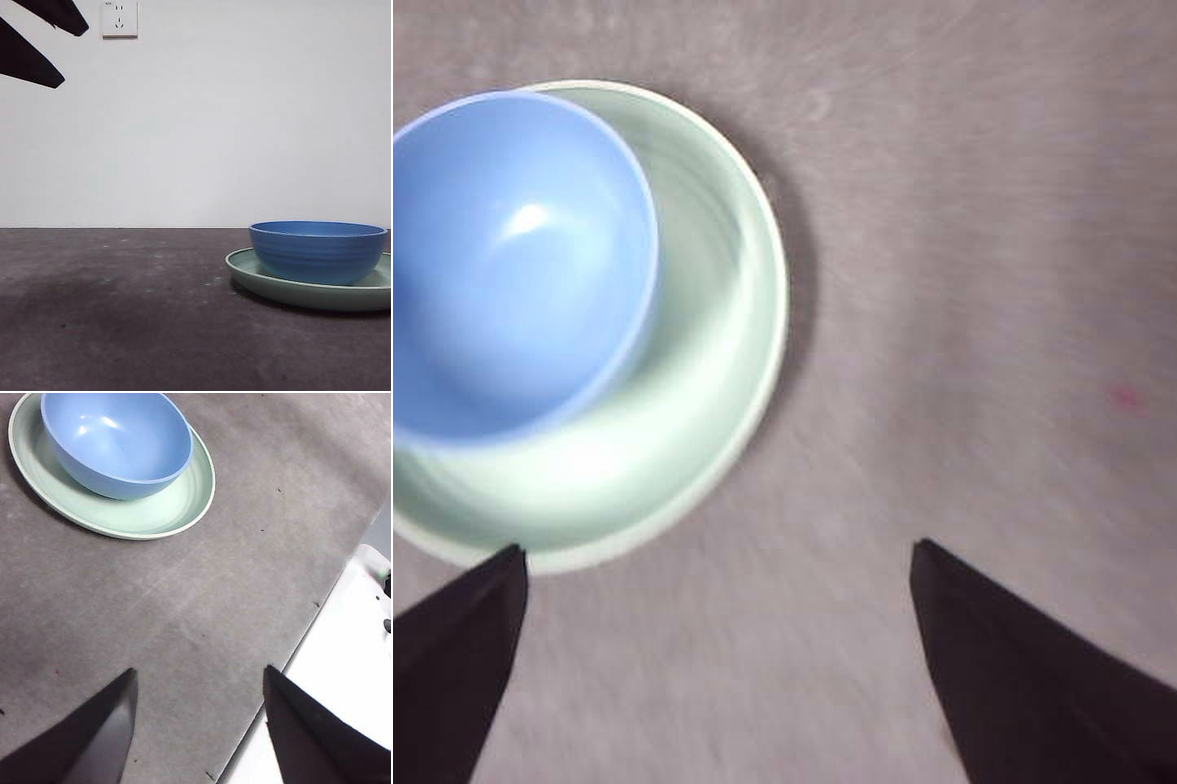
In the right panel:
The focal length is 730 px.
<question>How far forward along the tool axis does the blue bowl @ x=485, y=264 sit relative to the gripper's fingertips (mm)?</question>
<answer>226</answer>
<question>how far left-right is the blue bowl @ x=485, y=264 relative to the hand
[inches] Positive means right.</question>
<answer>-4.1</answer>
